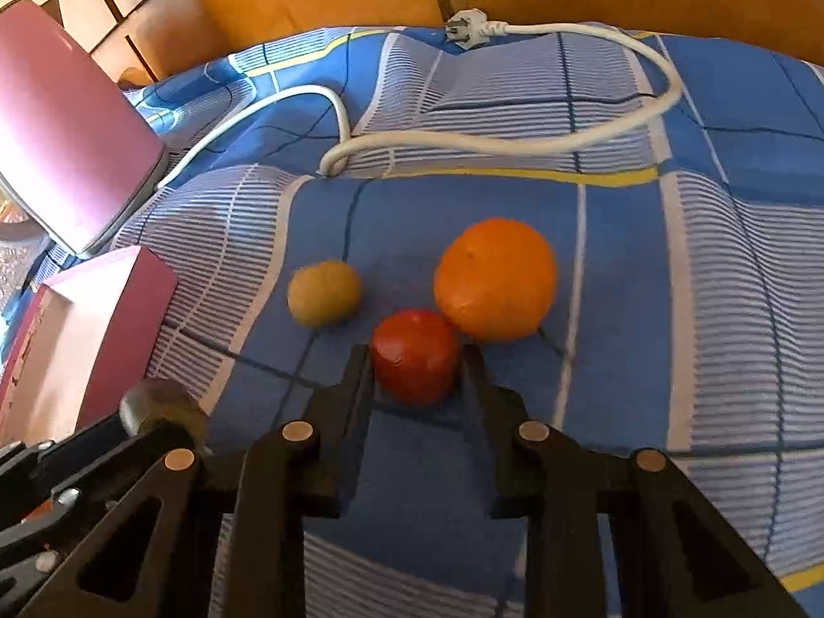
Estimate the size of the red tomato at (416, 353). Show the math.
Physical span: about 3.1 cm
Endpoints: (416, 308), (416, 407)
Span in pixels = 407 - 308 = 99 px
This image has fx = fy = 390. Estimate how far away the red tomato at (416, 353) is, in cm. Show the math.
Distance from the camera = focal length * physical span / span in pixels = 390 * 3.1 / 99 = 12.2 cm
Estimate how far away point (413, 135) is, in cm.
15.4
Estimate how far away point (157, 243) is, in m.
0.216
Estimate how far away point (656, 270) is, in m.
0.122
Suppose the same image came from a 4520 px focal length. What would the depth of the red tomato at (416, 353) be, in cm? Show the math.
Distance from the camera = focal length * physical span / span in pixels = 4520 * 3.1 / 99 = 141.5 cm
